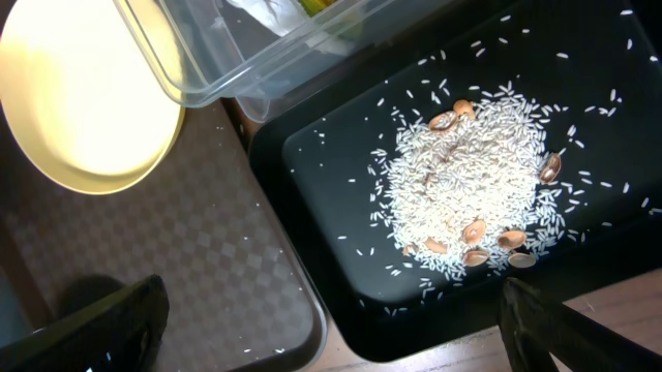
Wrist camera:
Is the arm lined up on the black tray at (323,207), give or take 2.3 centimeters?
no
